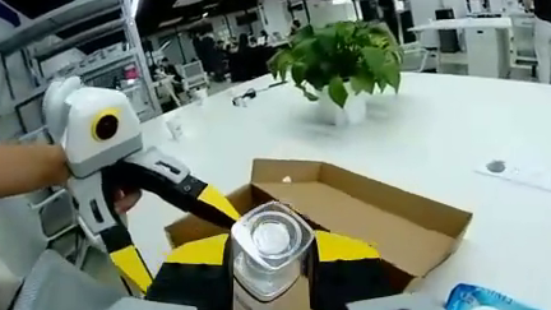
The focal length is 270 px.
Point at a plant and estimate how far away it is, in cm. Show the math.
Position in the image: (338, 55)
Edge pixels: (330, 25), (339, 107)
Apparent size = sqrt((339 - 330)**2 + (107 - 25)**2) = 82 px
Real size ~ 20.1 cm
Distance from the camera = focal length * real size / apparent size = 270 * 20.1 / 82 = 66.2 cm
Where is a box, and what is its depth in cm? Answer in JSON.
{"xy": [412, 230], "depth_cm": 29.4}
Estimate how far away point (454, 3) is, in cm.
404.1
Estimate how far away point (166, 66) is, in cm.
596.3
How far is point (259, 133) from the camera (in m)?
0.872
